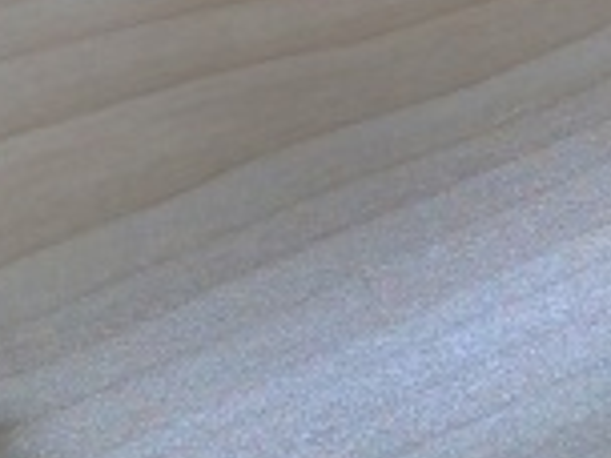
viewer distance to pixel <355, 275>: 11.3 centimeters
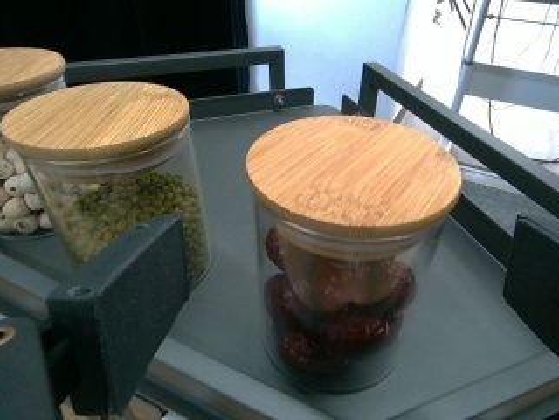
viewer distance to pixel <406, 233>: 9.6 centimeters
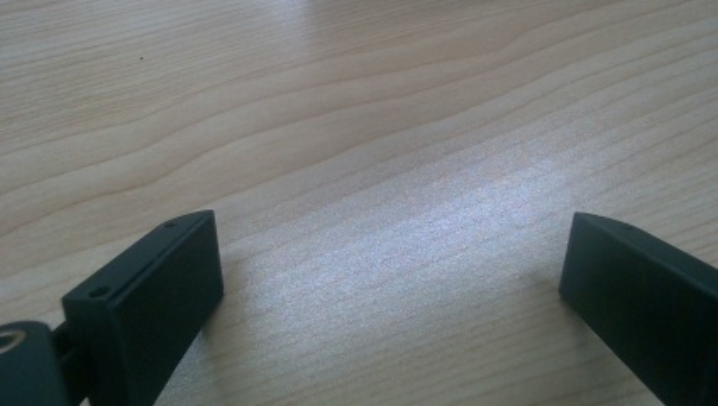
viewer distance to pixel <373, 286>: 10.1 centimeters
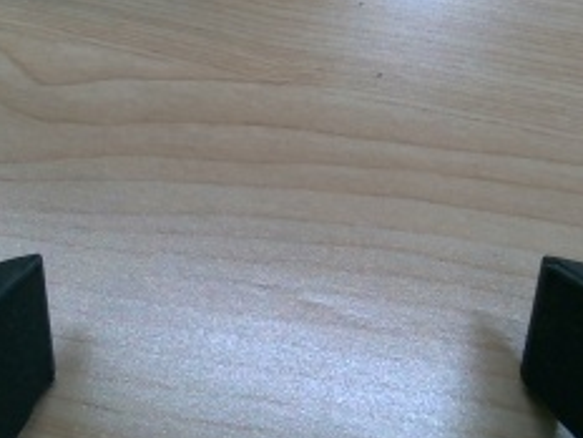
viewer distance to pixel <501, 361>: 10.4 centimeters
